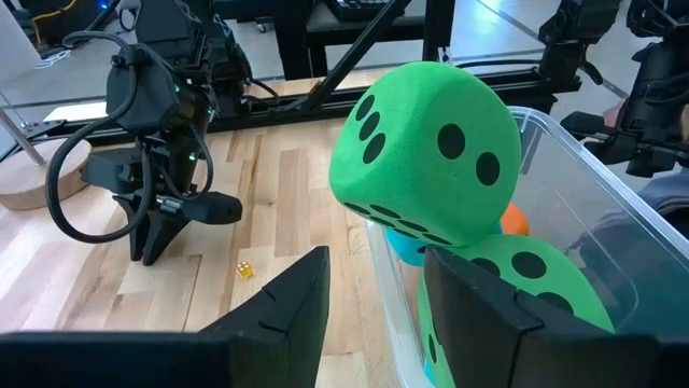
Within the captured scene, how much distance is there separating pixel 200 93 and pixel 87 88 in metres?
3.391

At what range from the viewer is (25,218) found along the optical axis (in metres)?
0.488

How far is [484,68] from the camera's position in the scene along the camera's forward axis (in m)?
0.706

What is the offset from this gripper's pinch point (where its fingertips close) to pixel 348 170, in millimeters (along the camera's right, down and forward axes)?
(-10, -33, 75)

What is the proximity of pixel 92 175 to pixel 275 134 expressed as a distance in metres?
0.307

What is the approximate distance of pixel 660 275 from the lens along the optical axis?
0.722 feet

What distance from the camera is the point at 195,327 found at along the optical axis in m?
0.350

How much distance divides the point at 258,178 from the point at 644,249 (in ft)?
1.458

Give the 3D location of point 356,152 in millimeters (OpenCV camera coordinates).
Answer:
(5, -24, 184)

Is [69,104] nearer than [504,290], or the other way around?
[504,290]

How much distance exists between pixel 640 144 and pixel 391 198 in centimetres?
44.2

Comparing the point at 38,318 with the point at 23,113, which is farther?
the point at 23,113

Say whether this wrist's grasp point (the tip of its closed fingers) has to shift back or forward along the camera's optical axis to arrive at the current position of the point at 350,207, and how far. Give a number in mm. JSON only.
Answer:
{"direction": "forward", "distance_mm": 92}

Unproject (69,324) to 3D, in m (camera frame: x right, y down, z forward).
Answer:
(-0.290, 0.133, 0.360)

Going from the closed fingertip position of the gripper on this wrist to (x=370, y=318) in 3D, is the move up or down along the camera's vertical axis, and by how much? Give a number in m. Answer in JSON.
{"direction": "down", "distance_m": 0.101}

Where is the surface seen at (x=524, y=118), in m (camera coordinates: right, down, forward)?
(0.168, -0.075, 0.328)

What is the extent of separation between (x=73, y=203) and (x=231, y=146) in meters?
0.242

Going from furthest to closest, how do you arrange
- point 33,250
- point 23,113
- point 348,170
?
point 23,113 > point 33,250 > point 348,170

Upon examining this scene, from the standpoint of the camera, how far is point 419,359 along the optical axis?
0.173 metres

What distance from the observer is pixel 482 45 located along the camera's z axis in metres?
2.983

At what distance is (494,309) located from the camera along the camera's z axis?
66 millimetres

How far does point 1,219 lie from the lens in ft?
1.606

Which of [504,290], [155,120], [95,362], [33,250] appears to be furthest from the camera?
[33,250]

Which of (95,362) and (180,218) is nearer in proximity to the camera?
(95,362)

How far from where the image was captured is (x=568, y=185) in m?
0.293

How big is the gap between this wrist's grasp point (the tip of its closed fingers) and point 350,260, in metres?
0.294

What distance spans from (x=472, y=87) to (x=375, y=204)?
0.239 feet
